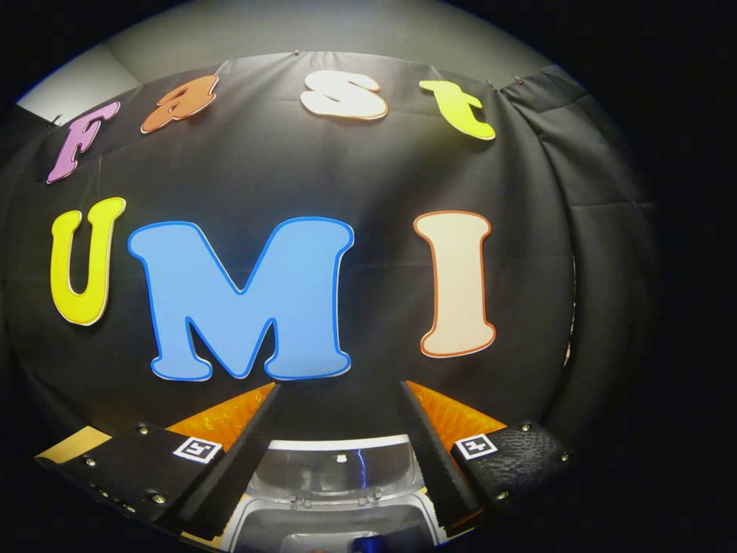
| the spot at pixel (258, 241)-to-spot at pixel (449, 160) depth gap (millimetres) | 103 |
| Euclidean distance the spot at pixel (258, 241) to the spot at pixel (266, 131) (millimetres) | 248 |
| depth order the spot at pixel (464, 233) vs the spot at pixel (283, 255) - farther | spot at pixel (464, 233) |
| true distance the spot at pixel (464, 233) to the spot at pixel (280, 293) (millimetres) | 341 |
